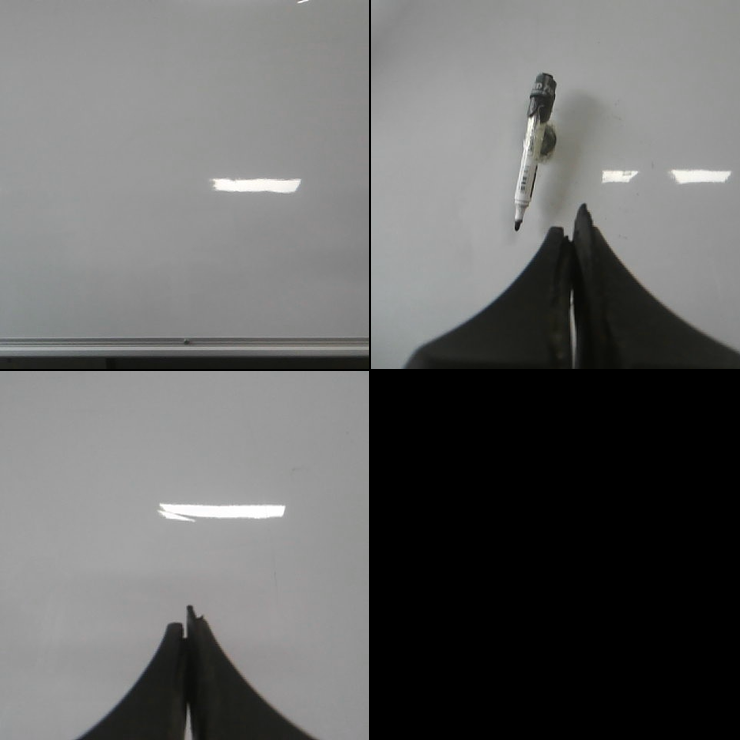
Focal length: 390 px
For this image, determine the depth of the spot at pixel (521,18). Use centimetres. 37 cm
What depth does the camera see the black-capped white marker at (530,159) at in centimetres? 34 cm
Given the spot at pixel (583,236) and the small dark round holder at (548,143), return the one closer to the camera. the spot at pixel (583,236)
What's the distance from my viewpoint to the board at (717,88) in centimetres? 35 cm
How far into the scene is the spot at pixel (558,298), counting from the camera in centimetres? 8 cm
